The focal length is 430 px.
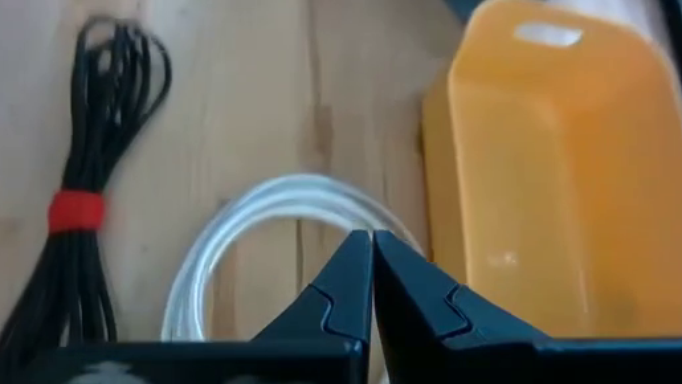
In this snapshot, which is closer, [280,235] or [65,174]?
[65,174]

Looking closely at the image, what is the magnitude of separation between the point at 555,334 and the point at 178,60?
0.936 feet

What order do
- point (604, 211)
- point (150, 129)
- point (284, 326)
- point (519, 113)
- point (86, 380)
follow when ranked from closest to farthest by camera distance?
point (86, 380)
point (284, 326)
point (150, 129)
point (604, 211)
point (519, 113)

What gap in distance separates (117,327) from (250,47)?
170mm

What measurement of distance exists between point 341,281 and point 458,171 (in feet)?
0.54

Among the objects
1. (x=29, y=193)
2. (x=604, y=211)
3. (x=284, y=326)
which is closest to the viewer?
(x=284, y=326)

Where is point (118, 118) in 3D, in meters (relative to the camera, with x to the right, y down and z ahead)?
(-0.113, -0.037, 0.216)

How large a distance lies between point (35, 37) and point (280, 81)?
0.425ft

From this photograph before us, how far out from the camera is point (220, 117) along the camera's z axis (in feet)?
0.80

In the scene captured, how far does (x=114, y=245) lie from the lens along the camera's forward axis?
0.689 ft

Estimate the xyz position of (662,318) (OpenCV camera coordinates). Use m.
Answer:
(0.186, 0.073, 0.249)

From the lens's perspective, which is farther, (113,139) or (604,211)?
(604,211)

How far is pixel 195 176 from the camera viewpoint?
230 mm

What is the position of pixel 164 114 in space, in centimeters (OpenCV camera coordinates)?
(-9.6, -4.2, 23.3)

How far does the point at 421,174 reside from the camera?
0.907ft

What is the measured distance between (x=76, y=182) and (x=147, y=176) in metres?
0.03

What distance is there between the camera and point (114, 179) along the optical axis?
217mm

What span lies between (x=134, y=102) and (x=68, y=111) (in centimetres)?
3.2

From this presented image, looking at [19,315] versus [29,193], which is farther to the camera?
[29,193]

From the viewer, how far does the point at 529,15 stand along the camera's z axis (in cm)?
23.9

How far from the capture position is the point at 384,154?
0.27 metres

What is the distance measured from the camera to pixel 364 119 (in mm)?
273

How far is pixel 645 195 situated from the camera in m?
0.26
